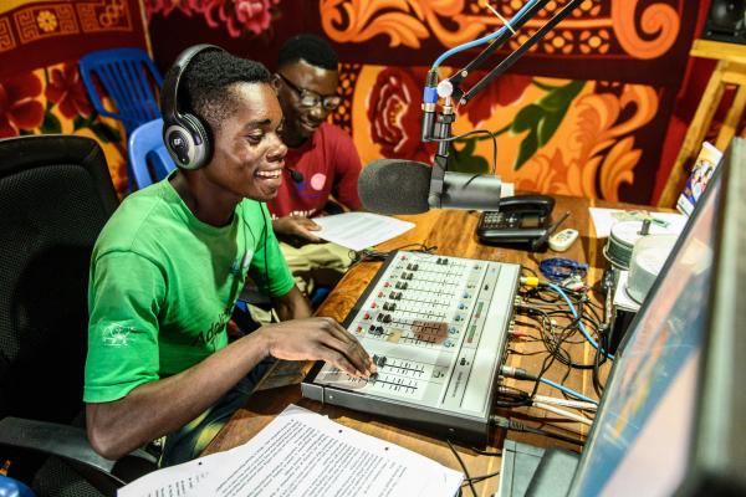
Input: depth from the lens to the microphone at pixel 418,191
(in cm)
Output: It's roughly 102.8 centimeters from the lens.
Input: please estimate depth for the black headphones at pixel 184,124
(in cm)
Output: About 118.5 centimeters.
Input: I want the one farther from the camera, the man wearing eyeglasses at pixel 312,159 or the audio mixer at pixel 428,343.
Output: The man wearing eyeglasses is the more distant one.
